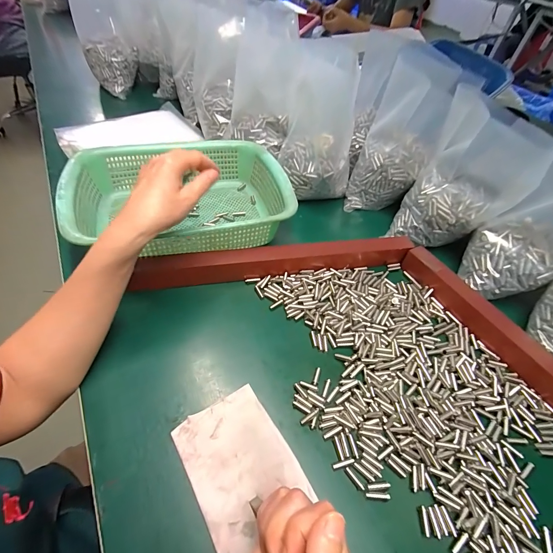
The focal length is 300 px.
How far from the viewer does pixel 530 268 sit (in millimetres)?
378

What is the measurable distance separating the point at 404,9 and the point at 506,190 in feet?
3.889

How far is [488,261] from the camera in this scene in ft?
1.314

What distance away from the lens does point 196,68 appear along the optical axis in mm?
657

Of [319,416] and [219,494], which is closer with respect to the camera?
[219,494]

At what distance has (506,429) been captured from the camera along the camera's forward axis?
0.311 m

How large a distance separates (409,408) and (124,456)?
0.279 m

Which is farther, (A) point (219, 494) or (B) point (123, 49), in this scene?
(B) point (123, 49)

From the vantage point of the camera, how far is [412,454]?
0.948 feet

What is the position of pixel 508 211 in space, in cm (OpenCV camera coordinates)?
(30.6, -8.5, 39.6)

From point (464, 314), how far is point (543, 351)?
88mm

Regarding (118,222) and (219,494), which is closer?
(219,494)

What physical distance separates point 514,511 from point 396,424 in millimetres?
113

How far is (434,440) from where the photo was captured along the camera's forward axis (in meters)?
0.295

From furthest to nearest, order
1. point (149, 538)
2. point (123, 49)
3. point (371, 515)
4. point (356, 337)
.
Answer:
point (123, 49) → point (356, 337) → point (371, 515) → point (149, 538)

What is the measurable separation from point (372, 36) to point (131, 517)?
0.705 meters

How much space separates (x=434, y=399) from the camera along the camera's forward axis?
322mm

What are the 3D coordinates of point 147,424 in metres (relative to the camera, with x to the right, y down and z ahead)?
(-0.125, 0.143, 0.290)

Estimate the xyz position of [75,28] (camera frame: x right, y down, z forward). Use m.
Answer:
(-0.816, -1.012, 1.222)

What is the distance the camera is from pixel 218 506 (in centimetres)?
25.2

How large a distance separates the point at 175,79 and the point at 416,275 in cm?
68.7

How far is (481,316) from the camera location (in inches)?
15.08

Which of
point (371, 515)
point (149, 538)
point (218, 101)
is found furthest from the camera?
point (218, 101)
